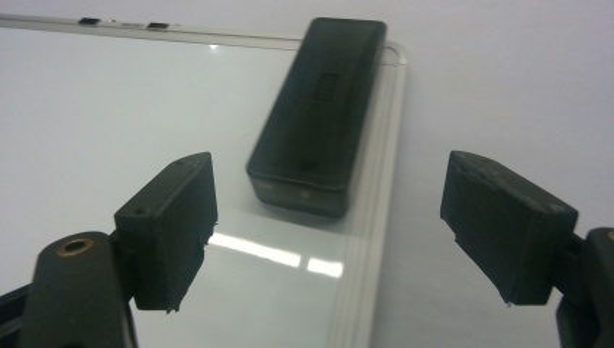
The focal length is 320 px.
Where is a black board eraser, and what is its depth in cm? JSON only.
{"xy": [303, 155], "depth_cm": 15.2}
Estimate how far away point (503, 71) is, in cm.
21.9
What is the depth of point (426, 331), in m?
0.137
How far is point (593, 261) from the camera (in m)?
0.061
